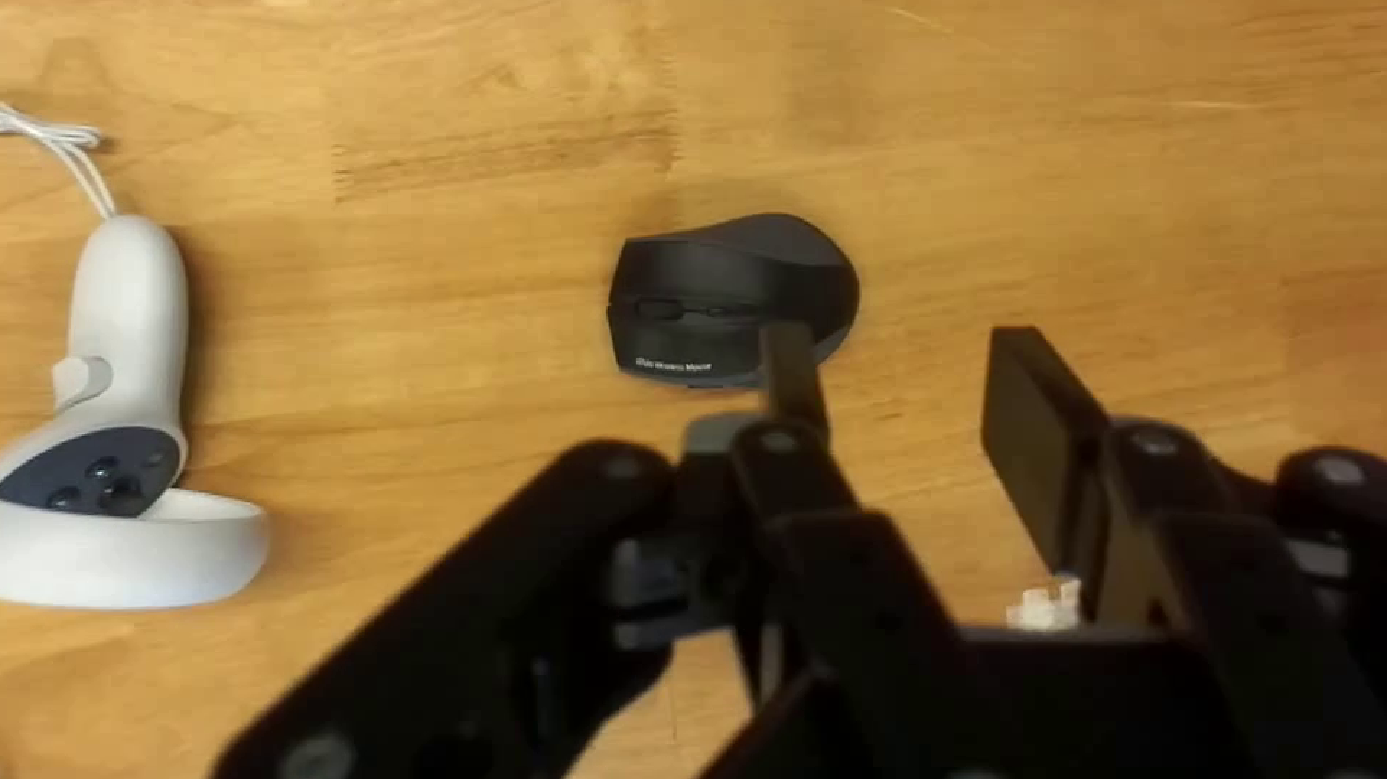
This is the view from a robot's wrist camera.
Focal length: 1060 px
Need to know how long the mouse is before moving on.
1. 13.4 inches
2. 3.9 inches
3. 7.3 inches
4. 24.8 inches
2
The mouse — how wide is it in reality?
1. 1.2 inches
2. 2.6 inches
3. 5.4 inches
2
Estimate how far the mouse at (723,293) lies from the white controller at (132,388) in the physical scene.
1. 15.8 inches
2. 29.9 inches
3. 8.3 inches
3
